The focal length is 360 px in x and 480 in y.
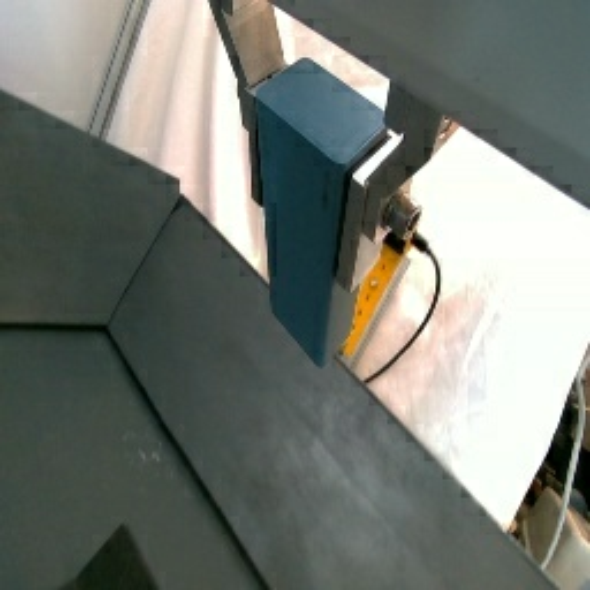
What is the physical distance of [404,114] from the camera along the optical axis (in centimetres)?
9.9

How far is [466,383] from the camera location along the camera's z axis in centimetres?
45.0

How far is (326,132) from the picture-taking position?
11.6 cm

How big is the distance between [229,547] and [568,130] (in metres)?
0.39

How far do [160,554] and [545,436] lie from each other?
16.38 inches

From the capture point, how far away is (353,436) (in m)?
0.43

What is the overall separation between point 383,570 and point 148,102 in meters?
0.87

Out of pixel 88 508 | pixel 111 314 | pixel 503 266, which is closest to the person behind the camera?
pixel 88 508

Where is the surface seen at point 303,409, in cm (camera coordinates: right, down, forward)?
(1.8, 10.3, 44.3)

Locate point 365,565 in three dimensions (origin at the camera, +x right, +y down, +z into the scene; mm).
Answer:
(78, 203, 360)

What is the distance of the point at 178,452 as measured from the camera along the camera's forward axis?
0.42 m

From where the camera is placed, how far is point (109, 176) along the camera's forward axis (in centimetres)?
52.5

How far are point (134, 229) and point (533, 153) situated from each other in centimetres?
56.8

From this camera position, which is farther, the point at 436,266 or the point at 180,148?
the point at 180,148

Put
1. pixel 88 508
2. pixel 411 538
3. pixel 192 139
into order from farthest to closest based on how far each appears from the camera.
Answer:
pixel 192 139 > pixel 411 538 > pixel 88 508

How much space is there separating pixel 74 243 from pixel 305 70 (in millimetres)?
447

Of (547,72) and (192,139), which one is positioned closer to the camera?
(547,72)

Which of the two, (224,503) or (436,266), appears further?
(436,266)

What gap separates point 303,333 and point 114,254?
1.420 feet

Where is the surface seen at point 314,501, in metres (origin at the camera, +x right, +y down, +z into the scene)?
(0.029, 0.166, 0.390)

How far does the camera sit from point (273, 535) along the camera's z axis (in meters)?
0.37

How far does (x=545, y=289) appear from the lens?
42.5 cm

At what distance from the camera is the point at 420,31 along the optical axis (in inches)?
2.86
